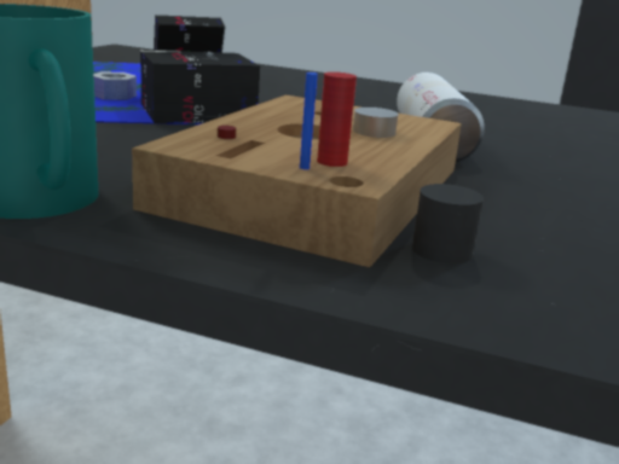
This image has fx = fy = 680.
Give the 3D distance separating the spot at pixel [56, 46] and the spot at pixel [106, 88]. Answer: 0.32 m
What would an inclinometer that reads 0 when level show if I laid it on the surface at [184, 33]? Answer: 72°
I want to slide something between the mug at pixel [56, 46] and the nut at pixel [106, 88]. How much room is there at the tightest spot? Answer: 0.24 m
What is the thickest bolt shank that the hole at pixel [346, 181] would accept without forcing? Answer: 0.02 m
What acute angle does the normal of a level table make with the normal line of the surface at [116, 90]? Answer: 90°
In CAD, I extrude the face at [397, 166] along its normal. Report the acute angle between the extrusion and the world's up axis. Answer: 0°
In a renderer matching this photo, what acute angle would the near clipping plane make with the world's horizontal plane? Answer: 68°
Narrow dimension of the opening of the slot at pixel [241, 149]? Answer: 0.01 m
